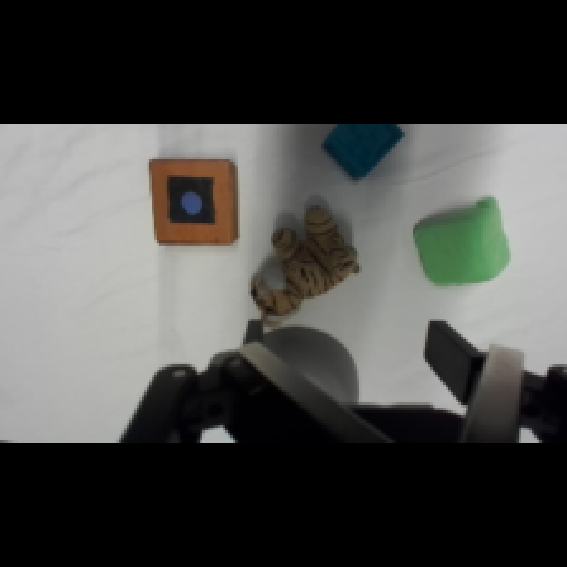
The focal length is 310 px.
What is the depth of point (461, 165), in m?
0.356
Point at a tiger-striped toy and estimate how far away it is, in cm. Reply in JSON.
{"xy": [312, 269], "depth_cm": 31.1}
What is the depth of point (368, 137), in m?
0.331
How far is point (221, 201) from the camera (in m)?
0.339
